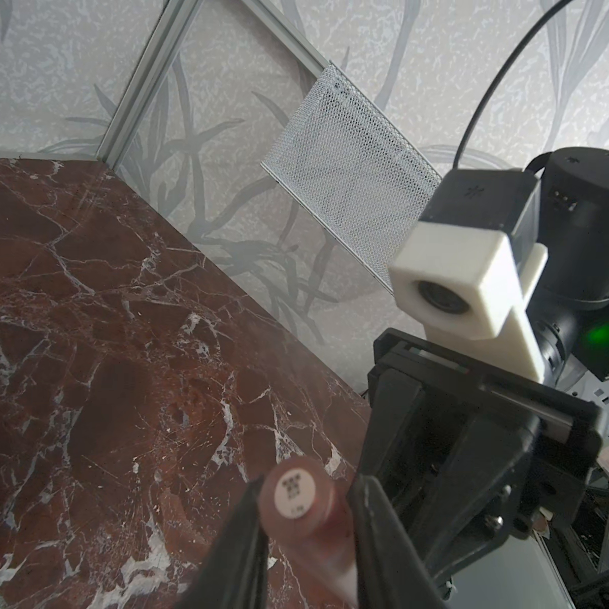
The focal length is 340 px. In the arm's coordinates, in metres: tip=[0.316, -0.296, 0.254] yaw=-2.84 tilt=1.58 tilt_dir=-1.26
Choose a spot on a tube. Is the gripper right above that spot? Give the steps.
Tube: pixel (296, 487)
Going straight down, the gripper lands: below the image
Gap right in the image ≈ -0.011 m
Gap up in the image ≈ -0.009 m, ignoring height (the point only appears above the landing spot because of the viewpoint)
Image right, in the arm's axes = (cos(yaw), sin(yaw)) = (cos(-2.84), sin(-2.84)) = (-0.955, -0.297)
Image up, in the arm's axes = (-sin(yaw), cos(yaw)) = (0.297, -0.955)
Move = gap right × image right + gap up × image up = -0.011 × (-0.955, -0.297) + (-0.009) × (0.297, -0.955) = (0.008, 0.012) m
Goal = tip + move = (0.316, -0.296) + (0.008, 0.012) = (0.324, -0.284) m
Length of the move = √(0.008² + 0.012²) = 0.014 m
Lined up (within 0.02 m)? 0.014 < 0.02, so yes
